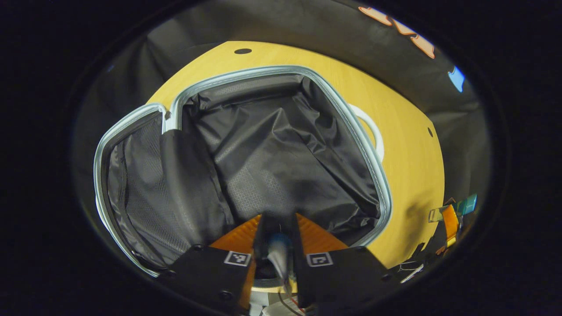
Could you estimate how far the spot at (x=176, y=111) is from the camera? A rough figure will do. Write numbers in words.
=> five inches
Could you estimate how far the spot at (x=352, y=69) is from the camera? A rough figure will do. Write numbers in words.
=> thirteen inches
Could you estimate how far the spot at (x=241, y=116) is from the camera? A rough figure will do. Write numbers in words.
=> eight inches
Could you estimate how far the spot at (x=351, y=224) is from the camera? A rough figure will do. Write numbers in words.
=> seven inches
Could you estimate how far the spot at (x=214, y=237) is from the camera? A rough figure will do. Write numbers in words.
=> four inches
Could you estimate how far the spot at (x=256, y=59) is from the camera? A rough figure will do. Write numbers in words.
=> eleven inches
How far back from the lens is the spot at (x=199, y=115)? A rough figure will do. Write numbers in words.
=> seven inches
